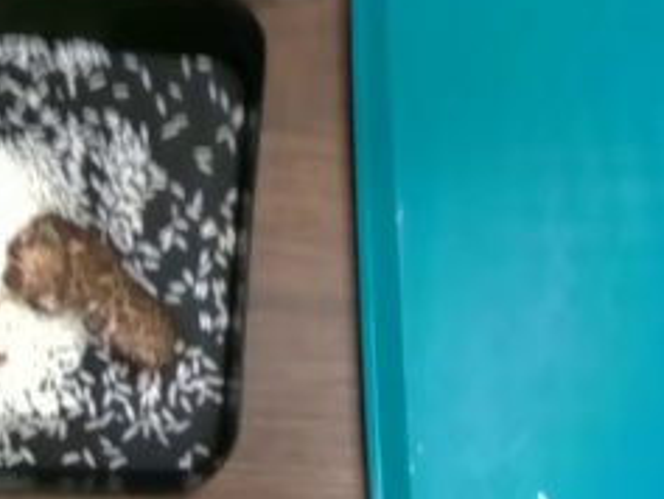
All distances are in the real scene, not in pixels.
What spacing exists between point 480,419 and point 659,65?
0.175 m

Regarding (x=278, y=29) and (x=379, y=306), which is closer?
(x=379, y=306)

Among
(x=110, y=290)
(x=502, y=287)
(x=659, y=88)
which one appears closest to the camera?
(x=110, y=290)

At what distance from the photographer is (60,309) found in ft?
1.159

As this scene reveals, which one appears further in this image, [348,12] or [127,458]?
[348,12]

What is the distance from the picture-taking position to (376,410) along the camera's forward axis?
1.107 ft

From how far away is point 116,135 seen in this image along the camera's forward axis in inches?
14.69

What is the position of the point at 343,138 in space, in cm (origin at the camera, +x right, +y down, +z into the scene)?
(0.6, -4.5, 37.9)

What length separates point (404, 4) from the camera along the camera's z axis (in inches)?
15.43

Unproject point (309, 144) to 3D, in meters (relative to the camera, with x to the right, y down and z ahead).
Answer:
(-0.008, -0.042, 0.378)

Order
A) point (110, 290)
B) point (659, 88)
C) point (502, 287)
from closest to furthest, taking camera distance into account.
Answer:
point (110, 290) < point (502, 287) < point (659, 88)

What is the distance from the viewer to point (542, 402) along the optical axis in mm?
351

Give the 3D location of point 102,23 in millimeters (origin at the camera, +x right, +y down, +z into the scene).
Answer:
(-88, -88, 375)

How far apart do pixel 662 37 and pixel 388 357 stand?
0.189m

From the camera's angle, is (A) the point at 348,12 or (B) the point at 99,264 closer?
(B) the point at 99,264

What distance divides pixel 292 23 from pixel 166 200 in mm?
92

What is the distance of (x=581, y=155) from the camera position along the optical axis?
0.377 meters

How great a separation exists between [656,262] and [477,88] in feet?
0.344

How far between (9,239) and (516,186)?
198mm

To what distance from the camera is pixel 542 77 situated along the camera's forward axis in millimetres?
386

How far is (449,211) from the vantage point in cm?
37.0

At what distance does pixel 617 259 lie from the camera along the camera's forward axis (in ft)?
1.201

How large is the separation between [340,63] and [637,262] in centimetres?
14.9
